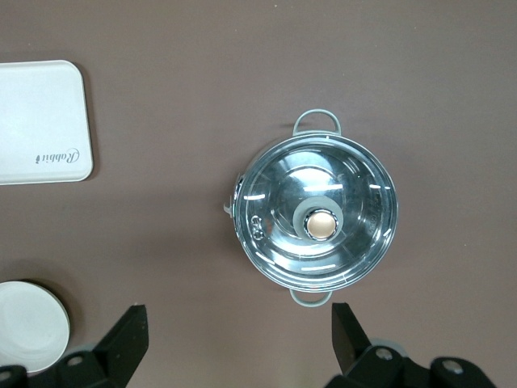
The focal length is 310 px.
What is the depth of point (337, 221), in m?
0.415
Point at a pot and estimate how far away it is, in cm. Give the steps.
Pixel: (313, 208)
Edges: (257, 268), (373, 155)
Span in pixels = √((373 - 257)² + (268 - 155)²) = 162 px
Real span ≈ 23.8 cm
Depth = focal length · real span / span in pixels = 310 · 23.8 / 162 = 45.5 cm
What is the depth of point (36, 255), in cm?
62.7
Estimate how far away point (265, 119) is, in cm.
57.3
